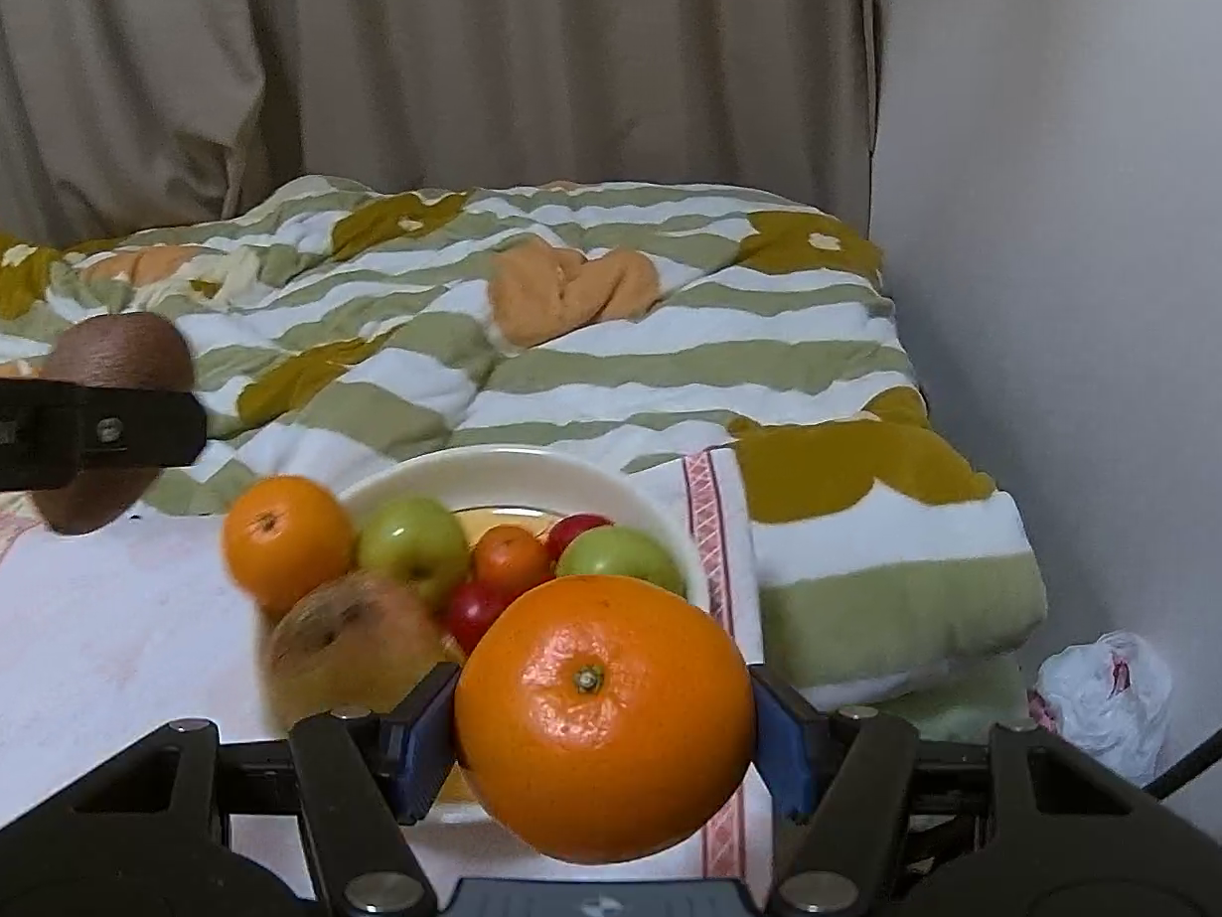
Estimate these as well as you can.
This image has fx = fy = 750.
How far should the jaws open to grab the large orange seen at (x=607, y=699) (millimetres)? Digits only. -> 47
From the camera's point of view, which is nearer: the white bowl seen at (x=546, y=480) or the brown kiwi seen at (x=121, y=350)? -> brown kiwi
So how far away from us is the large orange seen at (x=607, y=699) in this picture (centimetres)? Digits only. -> 10.7
